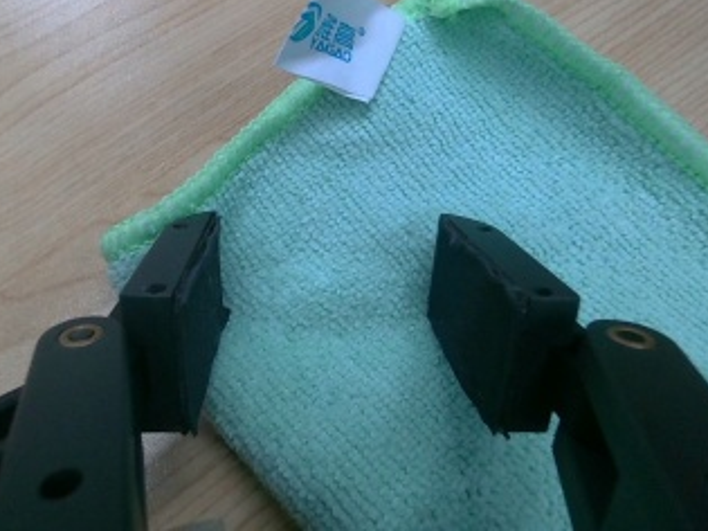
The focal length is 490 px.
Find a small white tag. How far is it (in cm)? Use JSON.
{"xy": [340, 41], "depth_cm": 11.6}
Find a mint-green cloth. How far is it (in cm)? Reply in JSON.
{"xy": [509, 133], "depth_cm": 11.8}
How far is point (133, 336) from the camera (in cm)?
7.4
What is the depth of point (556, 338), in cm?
7.0
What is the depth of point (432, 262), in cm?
10.3
